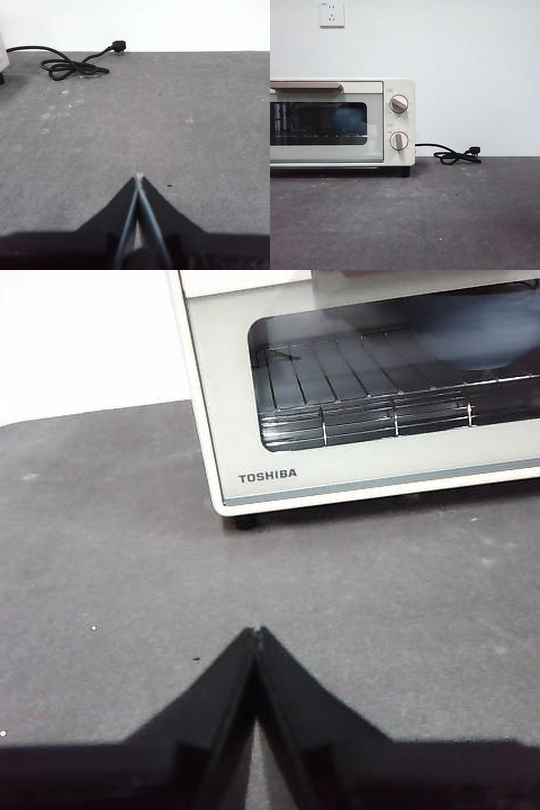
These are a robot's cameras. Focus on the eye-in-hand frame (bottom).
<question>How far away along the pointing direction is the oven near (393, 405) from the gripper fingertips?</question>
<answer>25 cm</answer>
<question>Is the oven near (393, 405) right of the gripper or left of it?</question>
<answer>right</answer>
